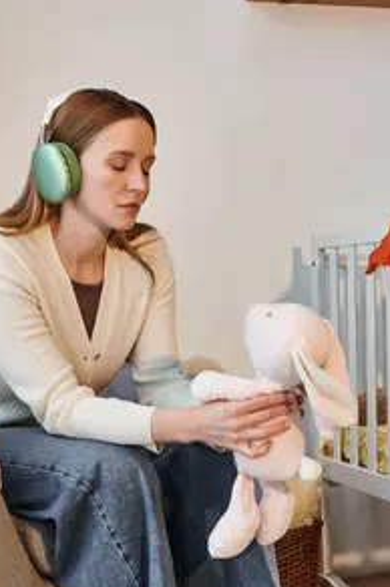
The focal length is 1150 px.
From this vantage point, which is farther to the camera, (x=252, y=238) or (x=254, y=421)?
(x=252, y=238)

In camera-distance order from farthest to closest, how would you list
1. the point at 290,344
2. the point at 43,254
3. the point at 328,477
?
the point at 328,477, the point at 43,254, the point at 290,344

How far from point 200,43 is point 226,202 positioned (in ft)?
1.29

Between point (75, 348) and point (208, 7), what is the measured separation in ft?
4.31

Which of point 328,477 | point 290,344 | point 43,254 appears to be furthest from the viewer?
point 328,477

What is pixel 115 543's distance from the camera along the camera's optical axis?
5.39 ft

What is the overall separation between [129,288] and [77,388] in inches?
10.8

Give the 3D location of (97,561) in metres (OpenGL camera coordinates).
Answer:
(-0.14, -0.39, -1.65)

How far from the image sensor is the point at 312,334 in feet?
5.11

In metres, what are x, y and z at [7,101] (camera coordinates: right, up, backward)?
(-0.44, 0.45, -2.76)

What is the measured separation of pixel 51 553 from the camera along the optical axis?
1.74 meters

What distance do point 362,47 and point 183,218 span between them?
660 millimetres

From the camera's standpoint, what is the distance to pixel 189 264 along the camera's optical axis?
290cm

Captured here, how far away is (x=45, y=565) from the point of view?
1737 millimetres

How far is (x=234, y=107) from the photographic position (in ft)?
9.60

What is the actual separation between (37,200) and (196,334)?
1091 millimetres

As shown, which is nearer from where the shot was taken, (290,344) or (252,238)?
(290,344)

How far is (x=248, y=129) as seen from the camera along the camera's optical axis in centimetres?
294

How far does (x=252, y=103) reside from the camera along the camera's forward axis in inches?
116

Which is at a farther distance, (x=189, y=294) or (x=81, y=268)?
(x=189, y=294)

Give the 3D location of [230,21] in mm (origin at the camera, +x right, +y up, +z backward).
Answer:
(89, 674, -2922)

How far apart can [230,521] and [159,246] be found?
0.59m

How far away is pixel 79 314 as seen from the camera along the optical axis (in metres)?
1.88
